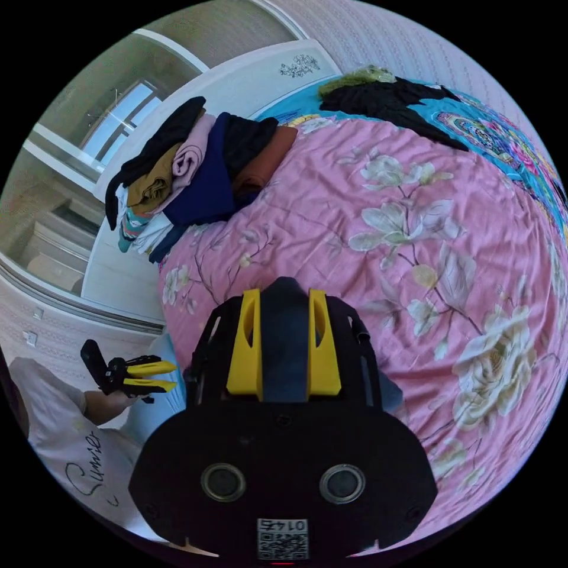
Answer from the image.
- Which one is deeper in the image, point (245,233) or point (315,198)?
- point (245,233)
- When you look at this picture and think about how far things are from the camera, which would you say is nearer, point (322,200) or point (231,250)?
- point (322,200)
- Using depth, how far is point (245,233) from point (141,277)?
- 1.356 m
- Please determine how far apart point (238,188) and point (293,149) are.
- 0.205 m
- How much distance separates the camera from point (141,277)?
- 1.104 m
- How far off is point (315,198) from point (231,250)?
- 0.207 m
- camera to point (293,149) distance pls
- 0.374 m
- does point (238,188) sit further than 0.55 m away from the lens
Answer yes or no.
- no
